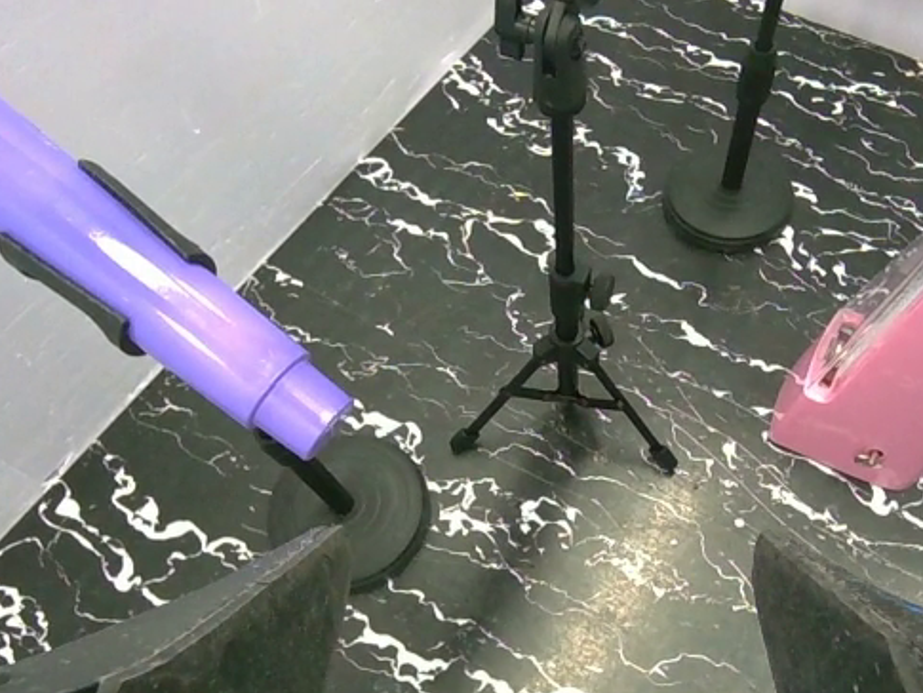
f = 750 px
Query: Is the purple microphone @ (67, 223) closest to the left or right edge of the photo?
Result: left
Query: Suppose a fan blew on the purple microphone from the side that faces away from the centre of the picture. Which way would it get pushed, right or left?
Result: right
